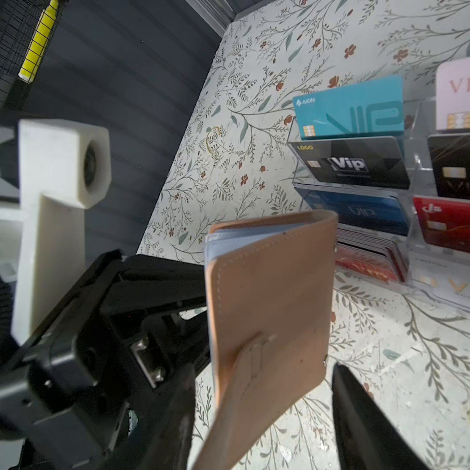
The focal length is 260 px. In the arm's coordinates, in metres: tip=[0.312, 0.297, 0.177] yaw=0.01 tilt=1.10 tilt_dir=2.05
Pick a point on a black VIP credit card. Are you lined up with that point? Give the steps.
Black VIP credit card: pixel (358, 160)
Going straight down, the gripper lands at: (400, 371)
Gap right in the image ~ 0.023 m, after correcting for the viewing angle (in raw pixels, the point is left of the landing spot)
Gap up in the image ~ 0.132 m
Image right, in the arm's axes = (cos(yaw), sin(yaw)) = (cos(0.01), sin(0.01)) = (1.000, 0.010)
Image up, in the arm's axes = (-sin(yaw), cos(yaw)) = (-0.010, 1.000)
Move = gap right * image right + gap up * image up = 0.023 * (1.000, 0.010) + 0.132 * (-0.010, 1.000) = (0.022, 0.132) m
Goal = tip + move = (0.312, 0.297) + (0.022, 0.132) = (0.334, 0.429) m
Length of the move = sqrt(0.022**2 + 0.132**2) = 0.134 m
Lined up (within 0.02 m)? 0.134 >= 0.02, so no
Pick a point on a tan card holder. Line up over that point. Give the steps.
Tan card holder: pixel (284, 307)
Going straight down, the gripper lands at: (400, 371)
Gap right in the image ~ 0.001 m
Gap up in the image ~ 0.026 m
Image right, in the arm's axes = (cos(yaw), sin(yaw)) = (cos(0.01), sin(0.01)) = (1.000, 0.010)
Image up, in the arm's axes = (-sin(yaw), cos(yaw)) = (-0.010, 1.000)
Move = gap right * image right + gap up * image up = 0.001 * (1.000, 0.010) + 0.026 * (-0.010, 1.000) = (0.001, 0.026) m
Goal = tip + move = (0.312, 0.297) + (0.001, 0.026) = (0.313, 0.323) m
Length of the move = sqrt(0.001**2 + 0.026**2) = 0.026 m
Already lined up (within 0.02 m)? 0.026 >= 0.02, so no
